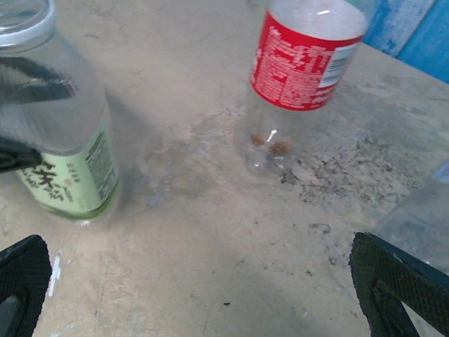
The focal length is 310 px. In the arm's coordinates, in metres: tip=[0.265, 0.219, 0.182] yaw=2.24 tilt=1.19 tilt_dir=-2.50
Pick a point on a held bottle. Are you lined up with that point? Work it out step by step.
Held bottle: pixel (59, 138)
Going straight down, the gripper lands: below the image
Error right in the image ≈ -0.079 m
Error up in the image ≈ 0.083 m
Image right, in the arm's axes = (cos(yaw), sin(yaw)) = (cos(2.24), sin(2.24)) = (-0.620, 0.784)
Image up, in the arm's axes = (-sin(yaw), cos(yaw)) = (-0.784, -0.620)
Move = error right · image right + error up · image up = -0.079 · (-0.620, 0.784) + 0.083 · (-0.784, -0.620) = (-0.016, -0.113) m
Goal = tip + move = (0.265, 0.219) + (-0.016, -0.113) = (0.249, 0.106) m
Distance to move = √((-0.016)² + (-0.113)²) = 0.114 m
Lined up (within 0.02 m)? 0.114 ≥ 0.02, so no
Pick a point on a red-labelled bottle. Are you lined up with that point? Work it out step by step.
Red-labelled bottle: pixel (306, 59)
Going straight down, the gripper lands: below the image
Error right in the image ≈ 0.074 m
Error up in the image ≈ 0.143 m
Image right, in the arm's axes = (cos(yaw), sin(yaw)) = (cos(2.24), sin(2.24)) = (-0.620, 0.784)
Image up, in the arm's axes = (-sin(yaw), cos(yaw)) = (-0.784, -0.620)
Move = error right · image right + error up · image up = 0.074 · (-0.620, 0.784) + 0.143 · (-0.784, -0.620) = (-0.158, -0.031) m
Goal = tip + move = (0.265, 0.219) + (-0.158, -0.031) = (0.107, 0.188) m
Distance to move = √((-0.158)² + (-0.031)²) = 0.161 m
Lined up (within 0.02 m)? 0.161 ≥ 0.02, so no
